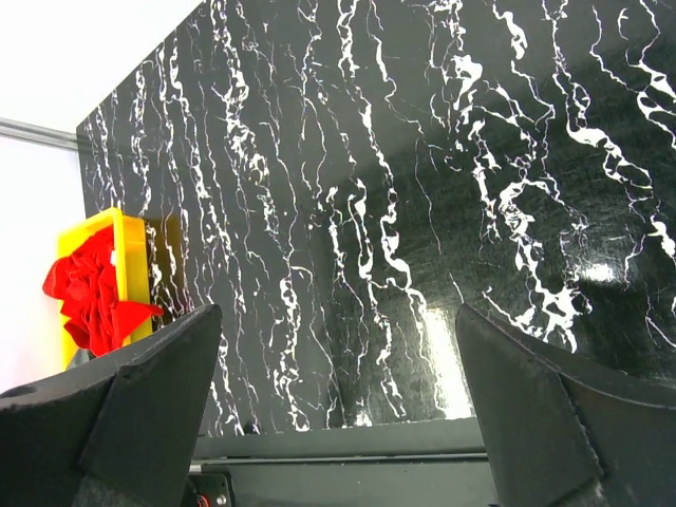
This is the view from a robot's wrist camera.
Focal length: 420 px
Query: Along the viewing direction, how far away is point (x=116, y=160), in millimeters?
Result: 838mm
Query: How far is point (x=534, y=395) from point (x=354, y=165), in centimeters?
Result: 44.5cm
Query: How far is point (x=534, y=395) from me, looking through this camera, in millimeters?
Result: 90mm
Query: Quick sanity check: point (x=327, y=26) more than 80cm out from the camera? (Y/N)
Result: N
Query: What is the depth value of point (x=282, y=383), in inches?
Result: 22.4in
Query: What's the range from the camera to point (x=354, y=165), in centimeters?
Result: 51.0cm
